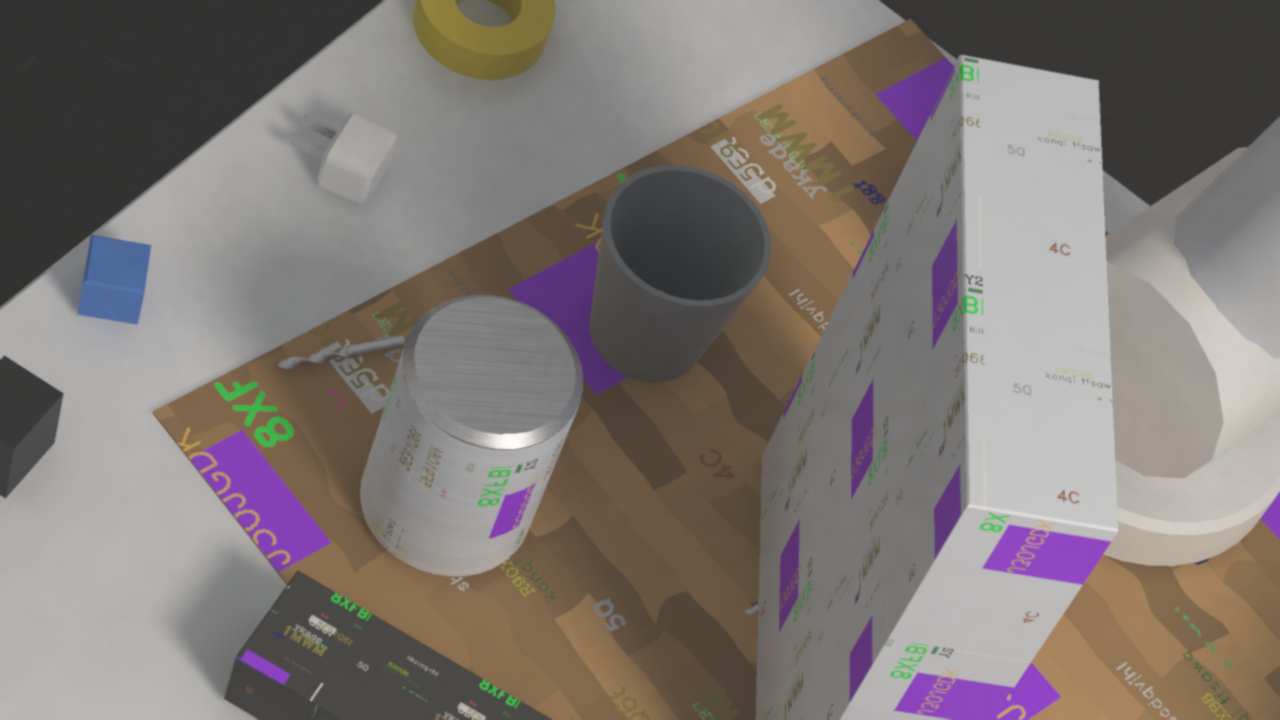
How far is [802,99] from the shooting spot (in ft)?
5.45

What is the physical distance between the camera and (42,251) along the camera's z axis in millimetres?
2344

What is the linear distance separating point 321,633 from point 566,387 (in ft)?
0.46

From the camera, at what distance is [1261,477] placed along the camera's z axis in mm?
1556

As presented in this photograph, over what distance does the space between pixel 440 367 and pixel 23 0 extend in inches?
45.30

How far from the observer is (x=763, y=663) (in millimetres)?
1468

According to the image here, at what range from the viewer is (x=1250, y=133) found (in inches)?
104.79

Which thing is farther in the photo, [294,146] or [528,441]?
[294,146]

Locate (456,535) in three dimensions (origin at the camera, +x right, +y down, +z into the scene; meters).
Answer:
(-0.076, 0.072, 1.437)

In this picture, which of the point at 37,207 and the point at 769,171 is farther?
the point at 37,207

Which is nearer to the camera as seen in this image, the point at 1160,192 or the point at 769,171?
the point at 769,171

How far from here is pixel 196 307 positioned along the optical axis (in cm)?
151.7

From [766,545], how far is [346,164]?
0.25 meters

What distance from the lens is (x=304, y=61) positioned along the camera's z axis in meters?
2.49

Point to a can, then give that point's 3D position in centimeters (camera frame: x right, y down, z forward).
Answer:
[470,434], at (-6.7, 2.9, 138.1)

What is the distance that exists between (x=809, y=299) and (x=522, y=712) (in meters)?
0.29

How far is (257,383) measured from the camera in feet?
4.92

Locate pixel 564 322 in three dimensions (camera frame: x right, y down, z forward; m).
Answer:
(-0.034, -0.017, 1.557)
